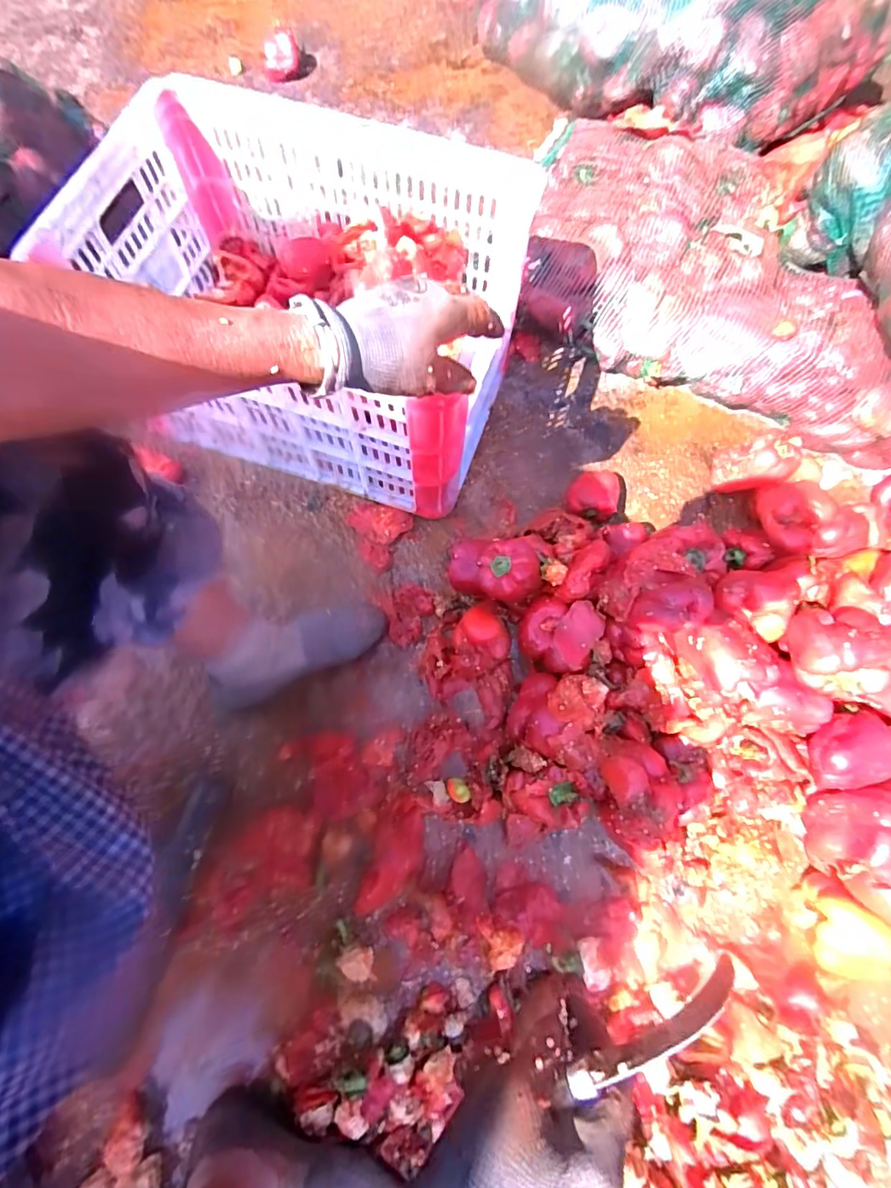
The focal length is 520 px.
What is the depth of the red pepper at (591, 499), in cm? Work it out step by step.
Endpoints: (566, 496), (625, 496)
Physical span ~ 9.0 cm
Apparent span = 625 - 566 = 59 px
Distance from the camera = focal length * physical span / apparent span = 520 * 9.0 / 59 = 79.3 cm
